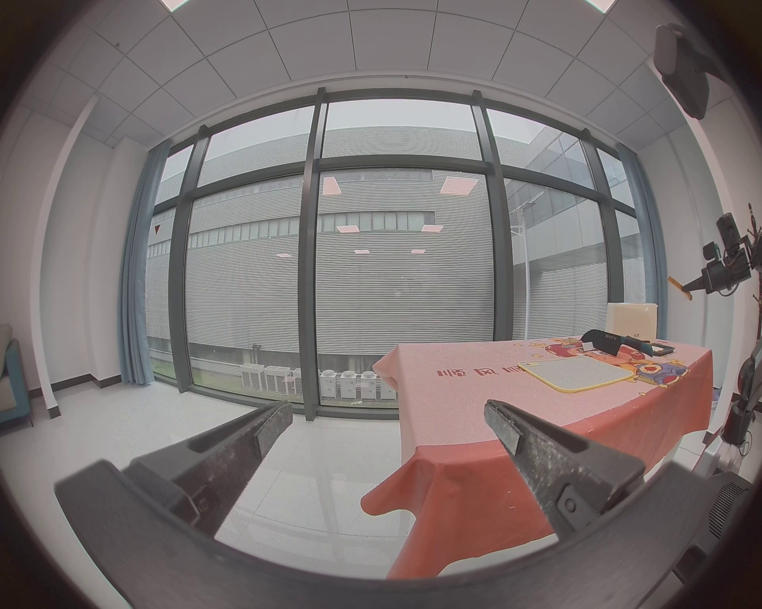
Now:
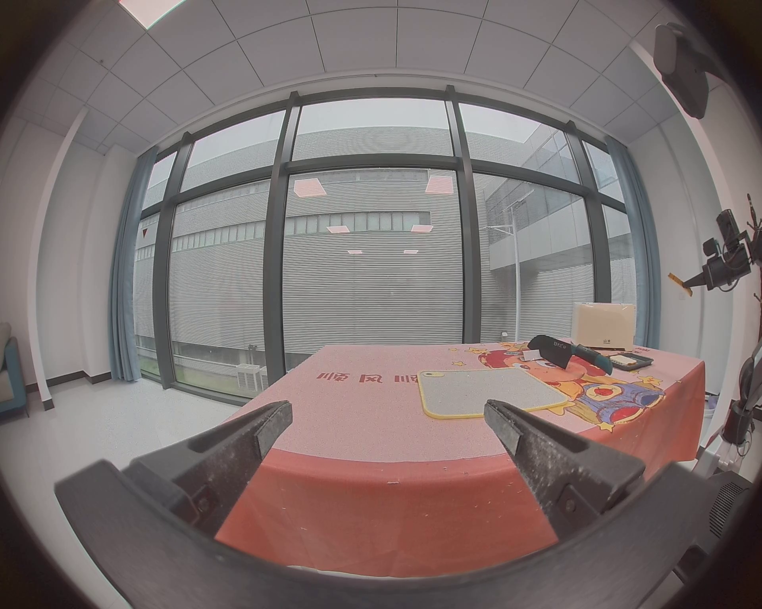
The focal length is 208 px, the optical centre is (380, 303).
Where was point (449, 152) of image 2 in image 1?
[476, 156]
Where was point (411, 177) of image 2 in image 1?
[442, 179]
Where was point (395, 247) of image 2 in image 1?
[428, 248]
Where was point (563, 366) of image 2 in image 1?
[614, 354]
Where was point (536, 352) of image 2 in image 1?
[590, 344]
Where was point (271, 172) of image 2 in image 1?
[299, 169]
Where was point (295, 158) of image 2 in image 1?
[325, 156]
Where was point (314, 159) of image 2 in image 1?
[343, 157]
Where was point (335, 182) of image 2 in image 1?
[366, 181]
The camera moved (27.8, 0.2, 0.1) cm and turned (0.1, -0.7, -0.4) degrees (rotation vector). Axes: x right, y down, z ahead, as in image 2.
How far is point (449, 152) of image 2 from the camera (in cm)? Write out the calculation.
Same point in image 1: (476, 156)
Lens distortion: too large to triangulate
Depth by eye ≈ 147.6 cm
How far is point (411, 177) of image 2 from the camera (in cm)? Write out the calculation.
Same point in image 1: (442, 179)
Lens distortion: too large to triangulate
Depth by eye ≈ 149.7 cm
